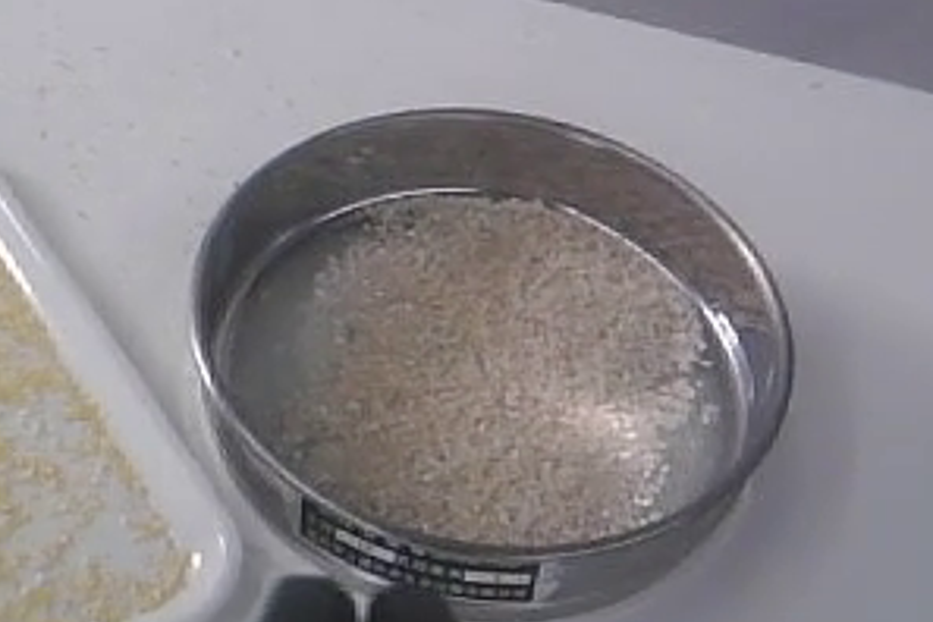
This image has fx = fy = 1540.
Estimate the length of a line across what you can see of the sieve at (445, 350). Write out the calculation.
True span: about 20.3 cm
Edges: (195, 278), (771, 445)
Span in pixels = sqrt((771 - 195)^2 + (445 - 278)^2) = 600 px
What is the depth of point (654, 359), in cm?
56.9
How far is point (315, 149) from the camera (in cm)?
59.0
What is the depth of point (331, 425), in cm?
55.1
